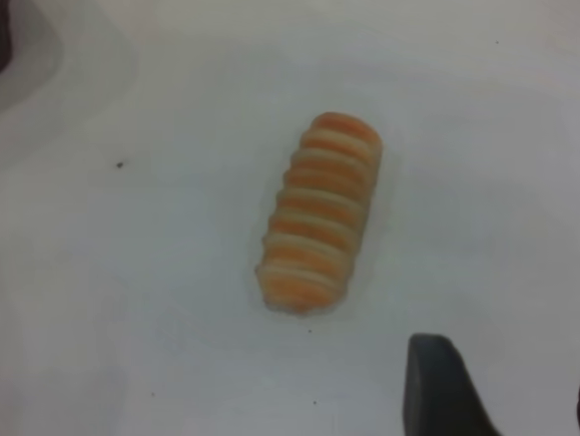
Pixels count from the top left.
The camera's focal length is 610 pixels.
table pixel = x=159, y=332
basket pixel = not in this picture
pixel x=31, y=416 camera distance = 387 millimetres
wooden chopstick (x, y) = no wooden chopstick visible
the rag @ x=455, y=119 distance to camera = not in frame
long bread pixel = x=320, y=227
